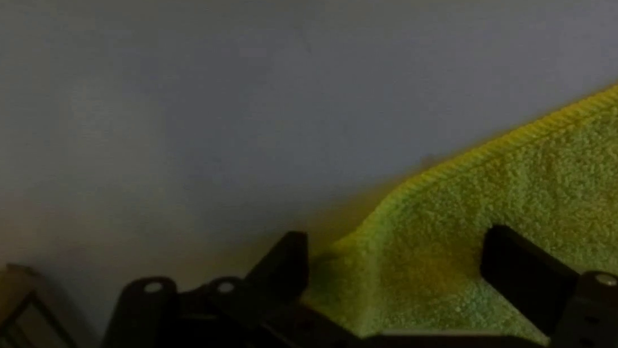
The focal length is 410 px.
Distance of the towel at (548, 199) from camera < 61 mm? no
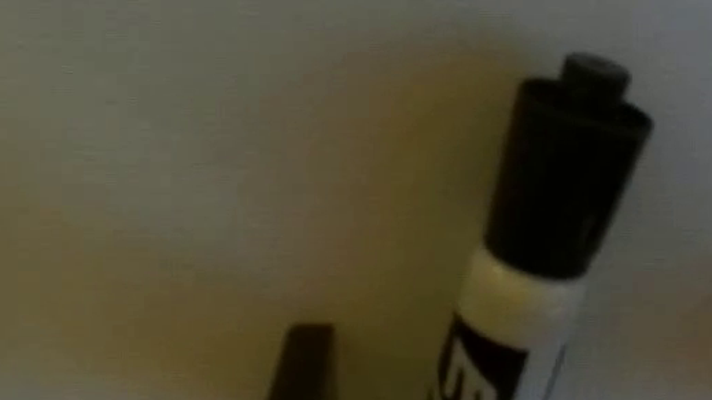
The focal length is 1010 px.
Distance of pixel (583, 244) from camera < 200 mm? yes
